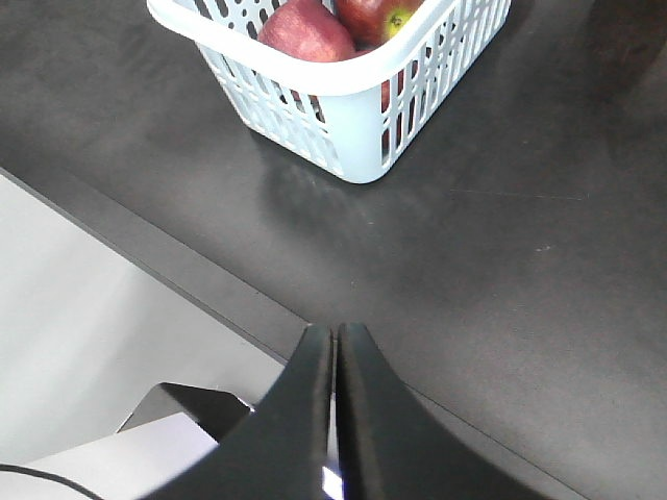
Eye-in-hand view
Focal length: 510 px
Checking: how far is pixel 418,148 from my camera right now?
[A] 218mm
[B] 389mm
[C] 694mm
B
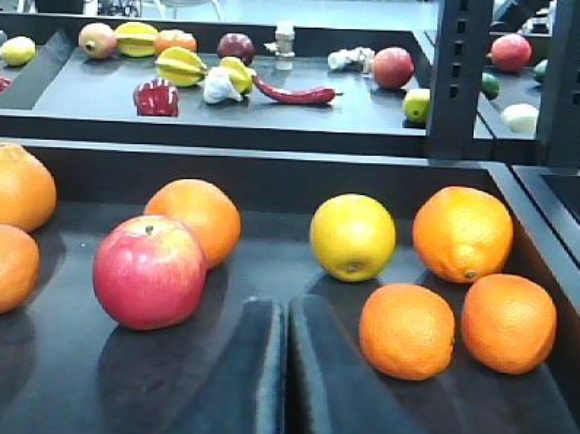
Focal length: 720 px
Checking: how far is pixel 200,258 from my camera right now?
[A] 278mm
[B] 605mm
B
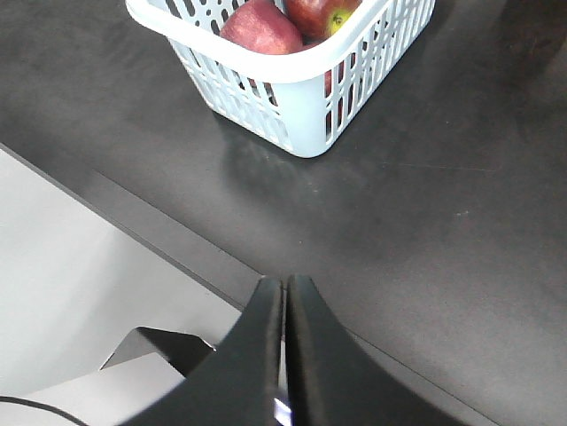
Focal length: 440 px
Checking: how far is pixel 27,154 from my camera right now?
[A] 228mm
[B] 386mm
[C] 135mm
B
